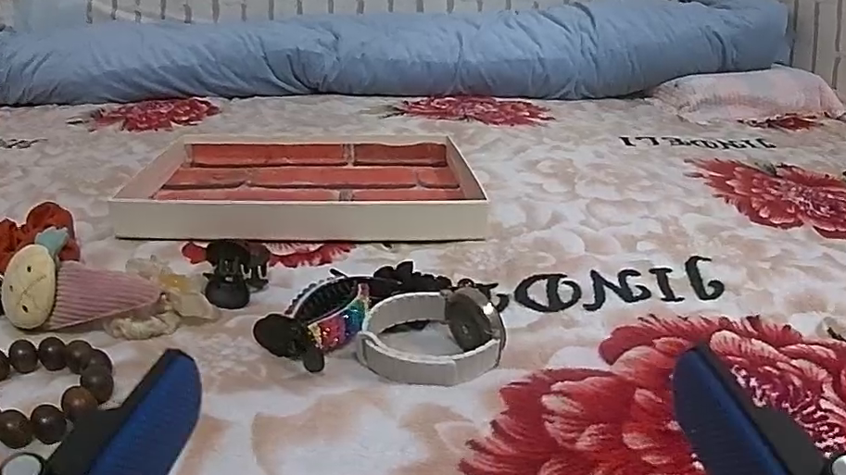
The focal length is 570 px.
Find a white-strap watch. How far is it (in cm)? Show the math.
Location: (465, 307)
Edges: (359, 348), (504, 329)
Size in pixels = sqrt((504 - 359)**2 + (348 - 329)**2) = 146 px
Physical size ~ 7.6 cm
Distance = focal length * physical size / size in pixels = 570 * 7.6 / 146 = 29.7 cm
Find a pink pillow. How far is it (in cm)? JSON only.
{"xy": [779, 90], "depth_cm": 99.2}
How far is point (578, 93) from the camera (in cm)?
110.4
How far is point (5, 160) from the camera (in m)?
0.649
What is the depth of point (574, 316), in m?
0.348
